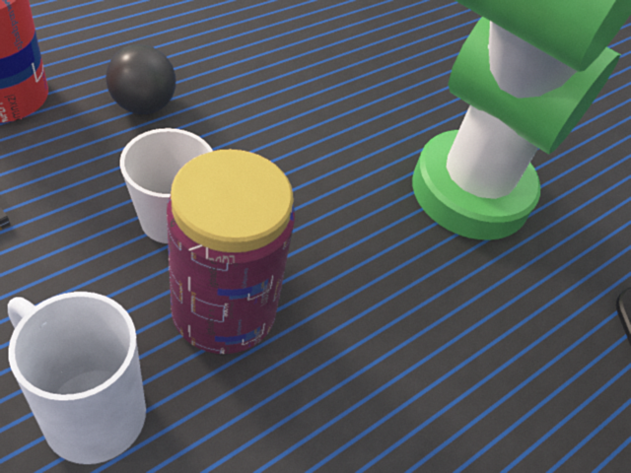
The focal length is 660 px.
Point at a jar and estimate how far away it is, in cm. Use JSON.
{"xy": [228, 248], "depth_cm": 40.9}
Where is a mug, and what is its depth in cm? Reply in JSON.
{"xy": [75, 363], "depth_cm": 47.3}
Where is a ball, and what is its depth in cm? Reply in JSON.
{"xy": [140, 79], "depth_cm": 61.5}
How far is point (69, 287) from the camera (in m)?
0.535
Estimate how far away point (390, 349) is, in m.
0.545
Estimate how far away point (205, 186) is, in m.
0.424
